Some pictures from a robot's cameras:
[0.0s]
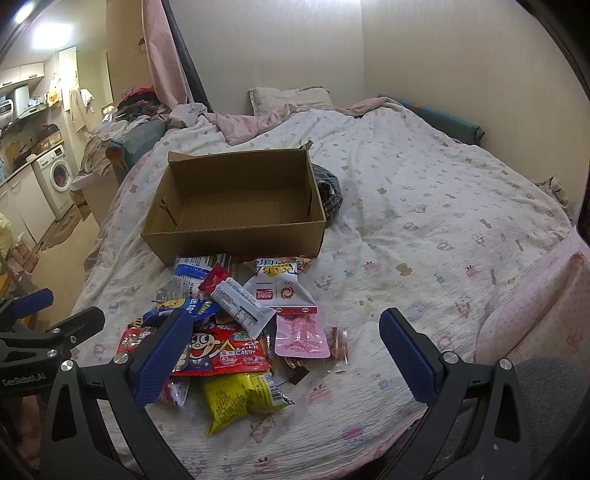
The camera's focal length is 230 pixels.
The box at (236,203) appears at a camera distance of 46 cm.
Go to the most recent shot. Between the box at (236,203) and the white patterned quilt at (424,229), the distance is 38 cm.
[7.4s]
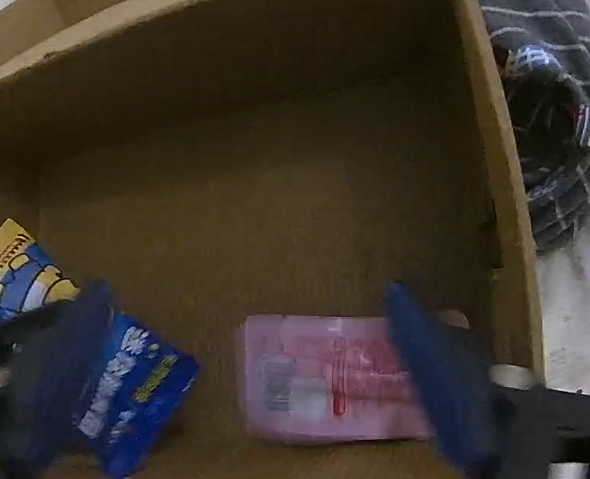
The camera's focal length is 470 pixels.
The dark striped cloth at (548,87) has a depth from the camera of 17 cm.
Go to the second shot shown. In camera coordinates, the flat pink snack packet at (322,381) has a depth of 22 cm.
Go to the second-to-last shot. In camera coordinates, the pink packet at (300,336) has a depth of 24 cm.
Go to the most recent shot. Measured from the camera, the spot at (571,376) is 18 cm away.
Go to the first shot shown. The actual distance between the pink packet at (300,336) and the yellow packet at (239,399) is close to 10 cm.
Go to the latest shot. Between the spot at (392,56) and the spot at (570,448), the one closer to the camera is the spot at (570,448).
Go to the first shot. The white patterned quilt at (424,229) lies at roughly 36 cm from the camera.
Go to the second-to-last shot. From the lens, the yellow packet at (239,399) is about 17 cm away.
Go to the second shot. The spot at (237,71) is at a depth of 19 cm.
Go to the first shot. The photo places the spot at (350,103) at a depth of 165 cm.
